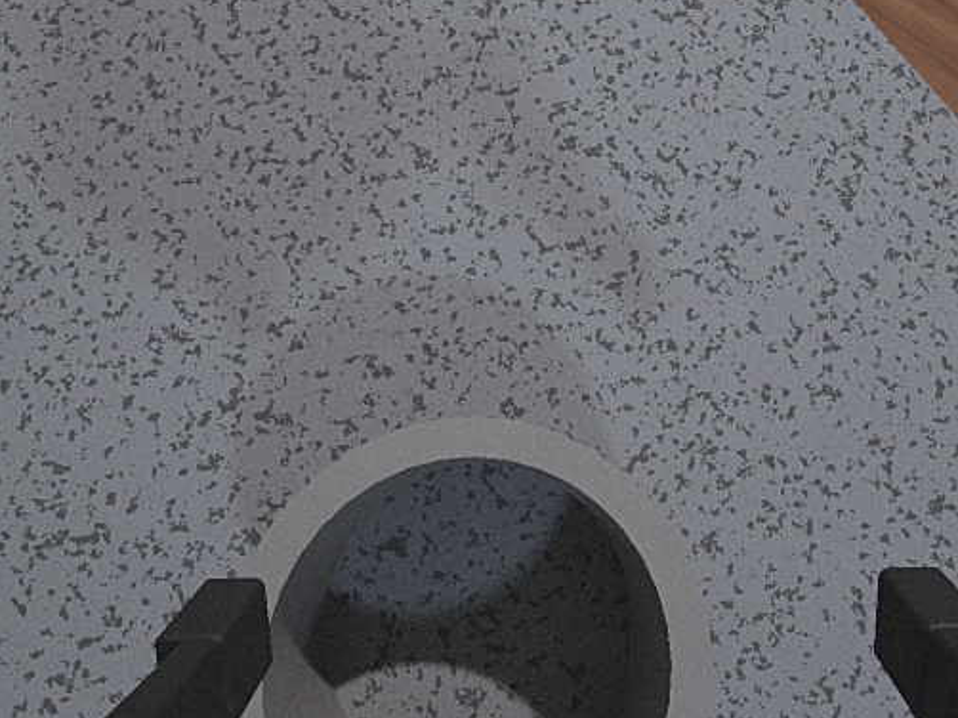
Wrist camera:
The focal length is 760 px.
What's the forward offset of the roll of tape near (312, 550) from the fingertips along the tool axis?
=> Around 3.6cm
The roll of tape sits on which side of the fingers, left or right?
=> Left
